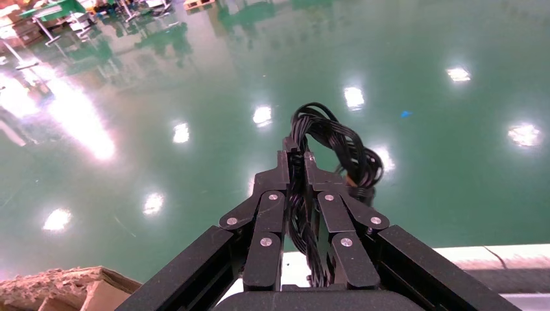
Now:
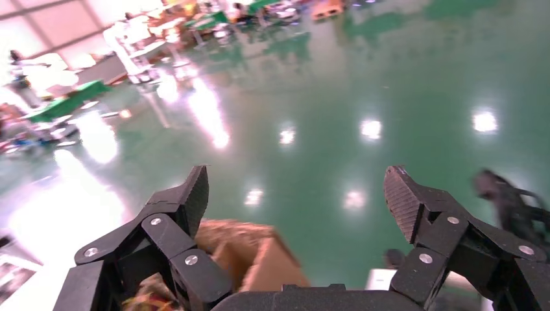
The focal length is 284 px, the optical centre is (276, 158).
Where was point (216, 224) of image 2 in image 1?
[32, 280]
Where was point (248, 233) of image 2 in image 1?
[71, 282]
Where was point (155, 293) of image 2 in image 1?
out of view
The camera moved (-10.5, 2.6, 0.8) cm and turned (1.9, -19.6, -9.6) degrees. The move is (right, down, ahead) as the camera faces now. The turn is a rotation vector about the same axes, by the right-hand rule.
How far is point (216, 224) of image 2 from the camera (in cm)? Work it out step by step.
In image 1: (32, 280)
Lens distortion: small
Without the rotation = (32, 280) rotated by (-1.9, 19.6, 9.6) degrees = (151, 239)
Disparity in x = 151 − 216 = -65 px
Pixels from centre = 151 − 276 = -125 px
Depth = (focal length × move right − pixels from centre × move ahead) ÷ disparity = (284 × (-10.5) − (-125) × 0.8) ÷ (-65) = (-2982 − (-100)) ÷ (-65) = -2882 ÷ (-65) = 44.3 cm
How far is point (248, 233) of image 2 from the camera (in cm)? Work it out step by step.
In image 1: (71, 282)
Lens distortion: small
Without the rotation = (71, 282) rotated by (-1.9, 19.6, 9.6) degrees = (177, 249)
Disparity in x = 177 − 248 = -71 px
Pixels from centre = 177 − 276 = -99 px
Depth = (focal length × move right − pixels from centre × move ahead) ÷ disparity = (284 × (-10.5) − (-99) × 0.8) ÷ (-71) = (-2982 − (-79.2)) ÷ (-71) = -2902.8 ÷ (-71) = 40.9 cm
